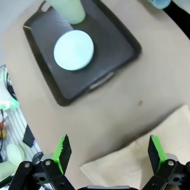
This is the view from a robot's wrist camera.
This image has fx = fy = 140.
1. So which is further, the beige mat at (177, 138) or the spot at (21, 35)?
spot at (21, 35)
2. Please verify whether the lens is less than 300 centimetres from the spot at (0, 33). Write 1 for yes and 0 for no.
1
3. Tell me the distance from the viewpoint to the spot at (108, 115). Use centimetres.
39.5
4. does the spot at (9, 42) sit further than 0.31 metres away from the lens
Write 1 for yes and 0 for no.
1
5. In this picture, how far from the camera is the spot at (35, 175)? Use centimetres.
8.8
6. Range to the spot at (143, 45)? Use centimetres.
37.9
